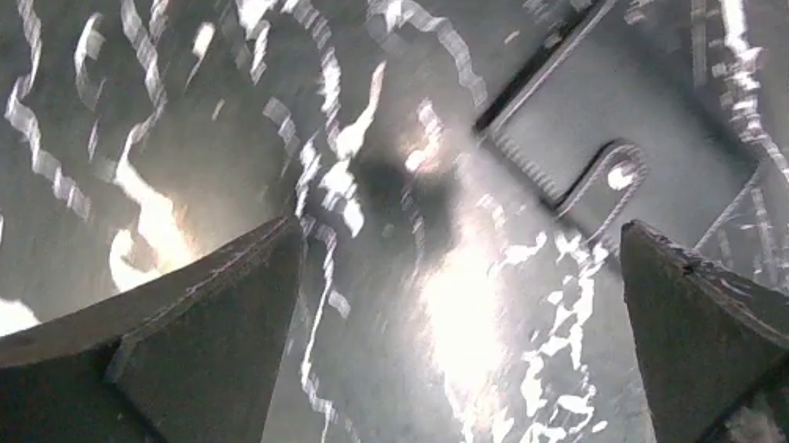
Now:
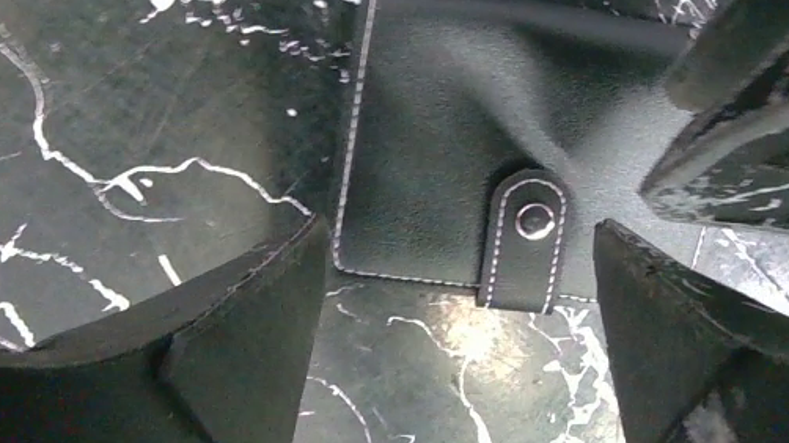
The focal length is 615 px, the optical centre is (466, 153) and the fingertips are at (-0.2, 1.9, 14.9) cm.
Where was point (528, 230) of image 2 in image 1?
[613, 180]
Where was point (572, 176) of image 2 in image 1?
[654, 159]
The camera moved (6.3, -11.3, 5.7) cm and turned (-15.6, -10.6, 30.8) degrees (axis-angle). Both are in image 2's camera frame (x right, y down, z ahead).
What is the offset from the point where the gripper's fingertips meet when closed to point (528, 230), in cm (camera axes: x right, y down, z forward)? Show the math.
In image 1: (613, 180)
Lens distortion: small
Without the rotation = (613, 180) rotated by (15.6, 10.6, -30.8) degrees = (690, -108)
Disparity in y = -108 − 230 = -338 px
Pixels from centre = -108 − 153 = -261 px
Depth = (focal length × move down − pixels from centre × move ahead) ÷ disparity = (615 × (-11.3) − (-261) × 5.7) ÷ (-338) = (-6949.5 − (-1487.7)) ÷ (-338) = -5461.8 ÷ (-338) = 16.2 cm
Right of the camera = (x − centre x) × depth ÷ focal length = (528 − 466) × 16.2 ÷ 615 = 1.6 cm
Down from the camera = (y − centre y) × depth ÷ focal length = (230 − 153) × 16.2 ÷ 615 = 2.0 cm
Offset = (right, down, depth) − fingertips = (1.6, 2.0, 16.2) − (-0.2, 1.9, 14.9) = (1.8, 0.1, 1.3) cm
Would closing now pinch that exact spot? maybe
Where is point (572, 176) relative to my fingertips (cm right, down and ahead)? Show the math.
In image 1: (654, 159)
Lens distortion: small
Without the rotation = (654, 159) rotated by (15.6, 10.6, -30.8) degrees = (723, -157)
Disparity in y = -157 − 176 = -333 px
Pixels from centre = -157 − 153 = -310 px
Depth = (focal length × move down − pixels from centre × move ahead) ÷ disparity = (615 × (-11.3) − (-310) × 5.7) ÷ (-333) = (-6949.5 − (-1767)) ÷ (-333) = -5182.5 ÷ (-333) = 15.6 cm
Right of the camera = (x − centre x) × depth ÷ focal length = (572 − 466) × 15.6 ÷ 615 = 2.7 cm
Down from the camera = (y − centre y) × depth ÷ focal length = (176 − 153) × 15.6 ÷ 615 = 0.6 cm
Offset = (right, down, depth) − fingertips = (2.7, 0.6, 15.6) − (-0.2, 1.9, 14.9) = (2.9, -1.3, 0.7) cm
Would closing now pinch that exact spot? maybe
